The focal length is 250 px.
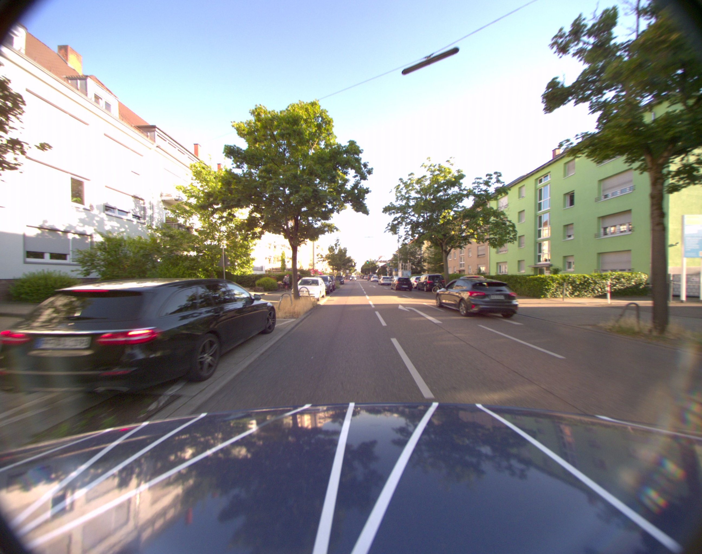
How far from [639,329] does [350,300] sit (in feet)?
41.4

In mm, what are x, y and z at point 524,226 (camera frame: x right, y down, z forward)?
(18699, -5805, 26724)

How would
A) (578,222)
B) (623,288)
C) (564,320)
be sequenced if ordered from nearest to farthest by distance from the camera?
(564,320) < (623,288) < (578,222)

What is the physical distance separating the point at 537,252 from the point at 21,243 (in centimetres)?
3615

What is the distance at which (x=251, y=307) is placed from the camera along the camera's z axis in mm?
5331

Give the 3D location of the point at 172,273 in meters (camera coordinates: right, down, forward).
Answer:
(-10.55, -0.34, 14.47)

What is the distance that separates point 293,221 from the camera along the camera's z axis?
1241 cm

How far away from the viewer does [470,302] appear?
8.66 metres

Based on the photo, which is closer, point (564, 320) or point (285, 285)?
point (564, 320)

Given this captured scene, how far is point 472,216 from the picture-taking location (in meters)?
20.2

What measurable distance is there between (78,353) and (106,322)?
362mm

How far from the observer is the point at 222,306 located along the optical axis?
4409 mm

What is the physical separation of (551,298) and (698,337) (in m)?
9.84

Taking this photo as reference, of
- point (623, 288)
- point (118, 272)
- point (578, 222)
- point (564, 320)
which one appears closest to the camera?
point (564, 320)

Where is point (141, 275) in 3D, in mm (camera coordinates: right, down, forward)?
(-9888, -211, 11579)

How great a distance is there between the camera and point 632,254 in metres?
16.3

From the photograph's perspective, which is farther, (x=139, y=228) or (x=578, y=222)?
(x=578, y=222)

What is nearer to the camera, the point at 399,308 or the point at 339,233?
the point at 399,308

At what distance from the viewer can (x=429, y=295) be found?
19.5 meters

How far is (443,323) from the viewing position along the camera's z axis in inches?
315

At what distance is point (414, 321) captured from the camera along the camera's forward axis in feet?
27.2

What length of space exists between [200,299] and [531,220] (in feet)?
102

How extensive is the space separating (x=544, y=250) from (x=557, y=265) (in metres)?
2.60
